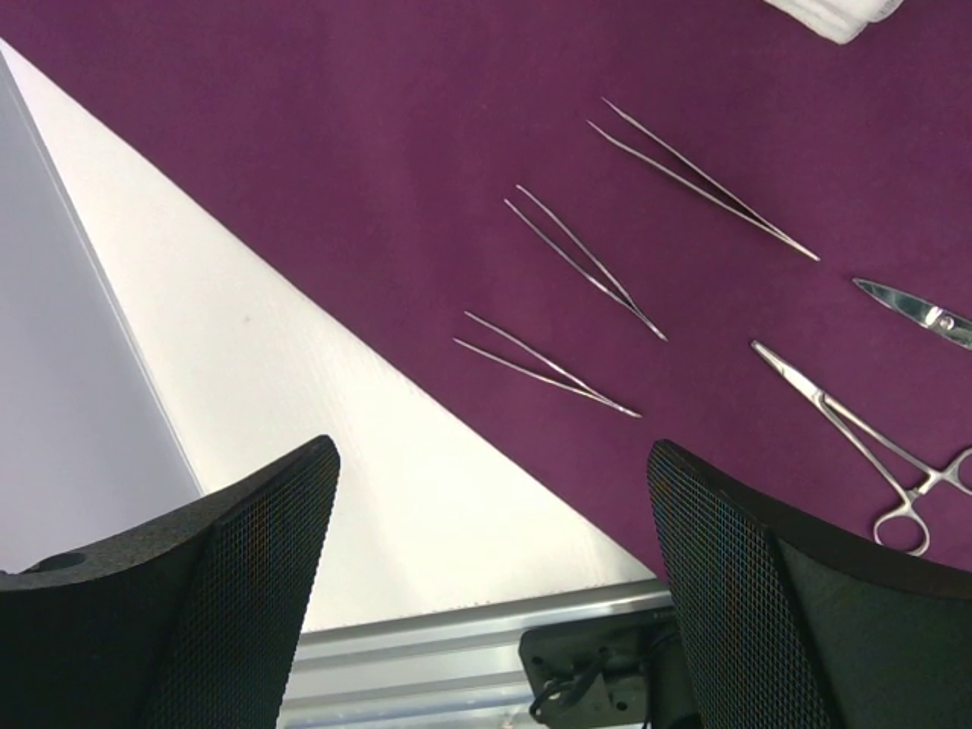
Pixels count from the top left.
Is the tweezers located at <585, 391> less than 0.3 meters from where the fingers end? Yes.
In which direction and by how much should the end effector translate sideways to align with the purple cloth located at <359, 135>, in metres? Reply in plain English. The sideways correction needed to align the end effector with the purple cloth is 0.06 meters left.
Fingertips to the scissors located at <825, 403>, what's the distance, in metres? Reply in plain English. The gap from the gripper tips to the scissors located at <825, 403> is around 0.21 meters.
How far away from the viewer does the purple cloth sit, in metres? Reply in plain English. In this image, the depth of the purple cloth is roughly 0.28 meters.
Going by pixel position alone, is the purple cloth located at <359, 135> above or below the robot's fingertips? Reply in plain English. In the 2D image, the purple cloth located at <359, 135> is above the robot's fingertips.
